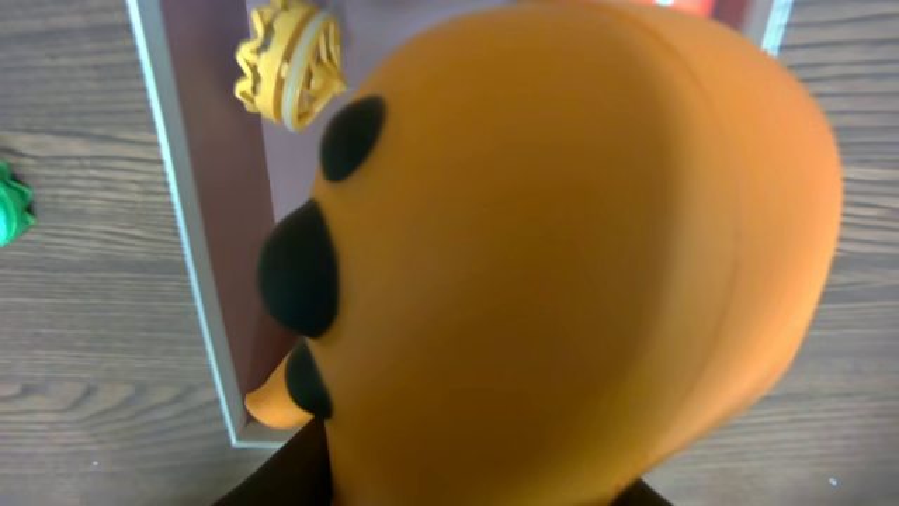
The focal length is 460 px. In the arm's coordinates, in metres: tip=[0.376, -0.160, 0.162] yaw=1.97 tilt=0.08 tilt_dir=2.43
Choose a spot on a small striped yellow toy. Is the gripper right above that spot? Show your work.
Small striped yellow toy: at (288, 58)
Going straight down, the gripper lands at: (428, 190)
Error right in the image ≈ -0.053 m
Error up in the image ≈ 0.067 m
Image right, in the arm's axes = (cos(yaw), sin(yaw)) = (cos(1.97), sin(1.97)) = (-0.389, 0.921)
Image up, in the arm's axes = (-sin(yaw), cos(yaw)) = (-0.921, -0.389)
Move = error right · image right + error up · image up = -0.053 · (-0.389, 0.921) + 0.067 · (-0.921, -0.389) = (-0.041, -0.075) m
New position = tip + move = (0.376, -0.160) + (-0.041, -0.075) = (0.335, -0.235) m
Length of the move = √((-0.041)² + (-0.075)²) = 0.085 m
Lined up (within 0.02 m)? 0.085 ≥ 0.02, so no
